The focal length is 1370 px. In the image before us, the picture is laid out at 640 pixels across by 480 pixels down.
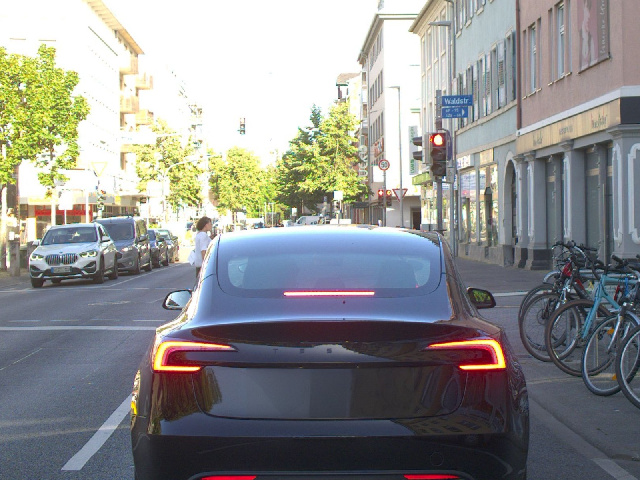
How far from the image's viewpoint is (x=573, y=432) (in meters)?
9.79

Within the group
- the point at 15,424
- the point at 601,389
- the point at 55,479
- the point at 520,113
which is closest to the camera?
the point at 55,479

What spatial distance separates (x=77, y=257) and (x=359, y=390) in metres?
29.3

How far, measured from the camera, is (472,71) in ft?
174

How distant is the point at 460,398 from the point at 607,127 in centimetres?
2469

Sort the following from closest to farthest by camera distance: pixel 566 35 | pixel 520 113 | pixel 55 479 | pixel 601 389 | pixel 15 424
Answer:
pixel 55 479 < pixel 15 424 < pixel 601 389 < pixel 566 35 < pixel 520 113

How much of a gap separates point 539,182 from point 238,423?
33.9m

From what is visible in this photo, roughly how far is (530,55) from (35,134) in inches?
643

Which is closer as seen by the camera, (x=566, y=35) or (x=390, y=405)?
(x=390, y=405)

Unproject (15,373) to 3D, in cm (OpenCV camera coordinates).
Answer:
(-301, 131, 1355)

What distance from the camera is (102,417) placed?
1047 cm

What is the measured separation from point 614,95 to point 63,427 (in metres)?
21.3

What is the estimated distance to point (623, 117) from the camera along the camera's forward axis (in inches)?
1098

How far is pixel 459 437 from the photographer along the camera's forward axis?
5656mm

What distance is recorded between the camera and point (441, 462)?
18.9 ft

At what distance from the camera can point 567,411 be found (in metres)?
10.6

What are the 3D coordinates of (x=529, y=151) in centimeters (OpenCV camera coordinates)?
(618, -259, 4051)

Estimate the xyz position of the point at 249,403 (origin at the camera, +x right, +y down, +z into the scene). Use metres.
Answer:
(-0.30, 0.69, 5.80)

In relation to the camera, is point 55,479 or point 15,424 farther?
point 15,424

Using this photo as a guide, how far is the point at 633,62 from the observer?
27.5 meters

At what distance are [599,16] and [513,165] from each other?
13.3 m

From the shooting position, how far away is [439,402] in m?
5.66

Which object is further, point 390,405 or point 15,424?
point 15,424
